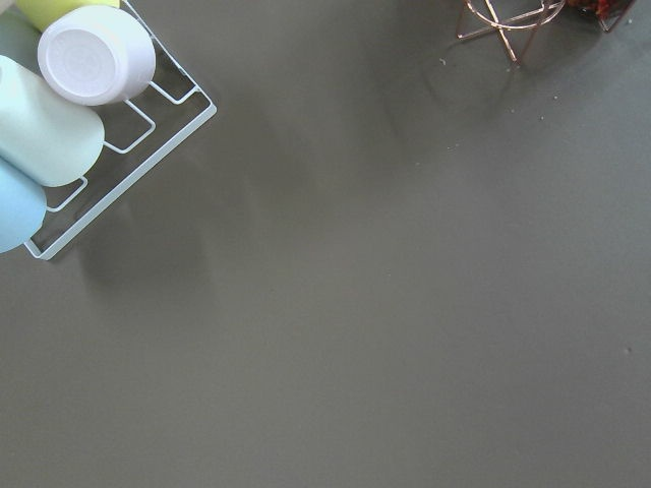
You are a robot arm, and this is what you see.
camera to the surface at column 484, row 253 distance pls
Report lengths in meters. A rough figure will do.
0.42 m
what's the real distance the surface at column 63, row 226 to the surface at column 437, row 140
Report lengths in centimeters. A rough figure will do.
37 cm
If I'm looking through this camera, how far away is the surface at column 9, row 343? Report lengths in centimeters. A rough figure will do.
46 cm
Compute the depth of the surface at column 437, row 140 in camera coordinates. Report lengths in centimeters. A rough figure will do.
44 cm
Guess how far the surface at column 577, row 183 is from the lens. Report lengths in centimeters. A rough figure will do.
42 cm
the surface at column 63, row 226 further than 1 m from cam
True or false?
false
